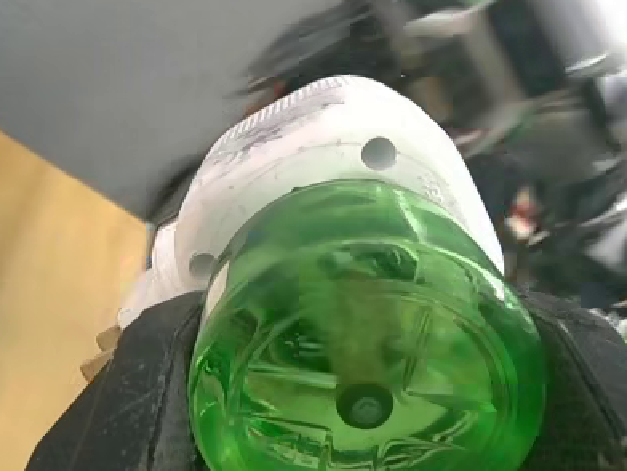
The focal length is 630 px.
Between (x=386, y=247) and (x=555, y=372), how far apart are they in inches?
0.95

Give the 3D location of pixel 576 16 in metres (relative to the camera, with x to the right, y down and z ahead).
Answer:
(0.088, -0.073, 0.215)

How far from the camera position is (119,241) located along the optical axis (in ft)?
1.736

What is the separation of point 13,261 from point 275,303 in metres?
0.399

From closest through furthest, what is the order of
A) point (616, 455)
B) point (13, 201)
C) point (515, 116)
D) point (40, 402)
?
point (616, 455) → point (515, 116) → point (40, 402) → point (13, 201)

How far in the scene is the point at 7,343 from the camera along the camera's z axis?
0.367 metres

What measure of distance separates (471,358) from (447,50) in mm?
187

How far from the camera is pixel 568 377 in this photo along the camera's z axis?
0.069m

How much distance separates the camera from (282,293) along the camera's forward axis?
72mm

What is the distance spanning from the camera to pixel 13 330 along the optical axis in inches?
14.86

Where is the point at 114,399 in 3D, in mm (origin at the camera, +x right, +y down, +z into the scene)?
(-21, 17, 66)

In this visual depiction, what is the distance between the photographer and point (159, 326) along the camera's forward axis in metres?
0.079

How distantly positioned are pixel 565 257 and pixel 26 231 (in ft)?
1.176

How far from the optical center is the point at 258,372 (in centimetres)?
7.4

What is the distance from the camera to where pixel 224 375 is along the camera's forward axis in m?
0.074

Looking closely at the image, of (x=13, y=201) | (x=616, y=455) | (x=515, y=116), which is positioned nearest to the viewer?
(x=616, y=455)

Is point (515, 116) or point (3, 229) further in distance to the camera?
point (3, 229)

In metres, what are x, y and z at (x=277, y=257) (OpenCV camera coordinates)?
(-0.004, 0.002, 0.073)

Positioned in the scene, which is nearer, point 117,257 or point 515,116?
point 515,116

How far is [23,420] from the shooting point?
33.8 cm

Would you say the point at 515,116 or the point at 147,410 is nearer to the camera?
the point at 147,410

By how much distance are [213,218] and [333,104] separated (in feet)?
0.091

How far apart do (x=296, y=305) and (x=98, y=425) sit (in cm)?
2.5
